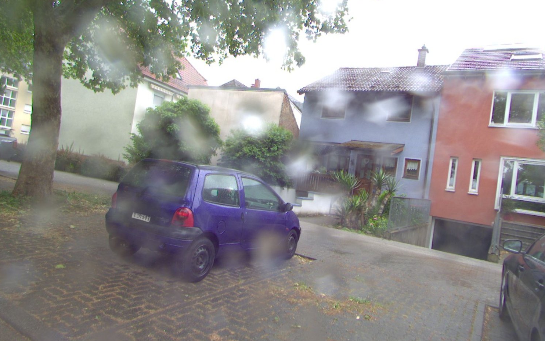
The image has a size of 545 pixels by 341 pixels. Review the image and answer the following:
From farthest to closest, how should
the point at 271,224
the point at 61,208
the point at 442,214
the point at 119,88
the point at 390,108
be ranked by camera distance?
the point at 390,108
the point at 442,214
the point at 119,88
the point at 61,208
the point at 271,224

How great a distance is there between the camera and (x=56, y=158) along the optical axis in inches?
332

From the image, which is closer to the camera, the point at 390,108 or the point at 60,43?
the point at 60,43

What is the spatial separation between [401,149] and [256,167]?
6.75 meters

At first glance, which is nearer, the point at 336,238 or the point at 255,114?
the point at 336,238

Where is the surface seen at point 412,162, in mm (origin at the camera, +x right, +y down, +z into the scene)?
(6453, -333, 16397)

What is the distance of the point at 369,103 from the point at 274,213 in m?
13.1

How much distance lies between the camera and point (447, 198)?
50.3 feet

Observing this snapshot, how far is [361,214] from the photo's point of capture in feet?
38.9

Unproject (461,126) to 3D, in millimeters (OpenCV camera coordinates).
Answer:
(8158, -1842, 15283)

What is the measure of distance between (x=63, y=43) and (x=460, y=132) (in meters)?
14.6

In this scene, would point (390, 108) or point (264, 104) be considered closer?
point (390, 108)

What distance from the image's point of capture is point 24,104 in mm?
50082

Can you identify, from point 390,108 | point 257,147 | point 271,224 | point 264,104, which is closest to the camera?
point 271,224

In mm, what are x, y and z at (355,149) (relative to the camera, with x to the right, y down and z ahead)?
(3667, -878, 15755)

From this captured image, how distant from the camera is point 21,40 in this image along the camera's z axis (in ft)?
48.3

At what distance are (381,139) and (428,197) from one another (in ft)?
11.1

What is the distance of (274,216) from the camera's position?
236 inches

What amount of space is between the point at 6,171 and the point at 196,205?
14798 mm

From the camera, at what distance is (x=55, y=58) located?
8.01 metres

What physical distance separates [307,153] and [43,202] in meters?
14.0

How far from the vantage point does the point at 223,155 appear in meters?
22.7

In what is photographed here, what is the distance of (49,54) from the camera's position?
792 centimetres
